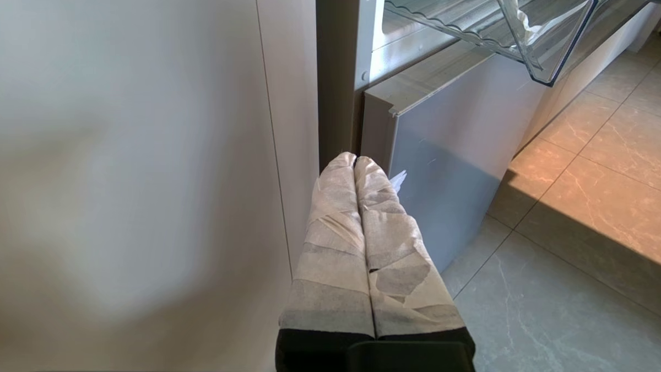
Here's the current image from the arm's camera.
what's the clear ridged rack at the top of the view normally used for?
holding or storing items
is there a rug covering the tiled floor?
no, the tiles are bare
Is the point at (618, 276) in front of the cream cabinet panel near (134, 150), as seen from the camera? Reply YES or NO.
NO
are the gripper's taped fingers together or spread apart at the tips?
The taped fingers are closed together.
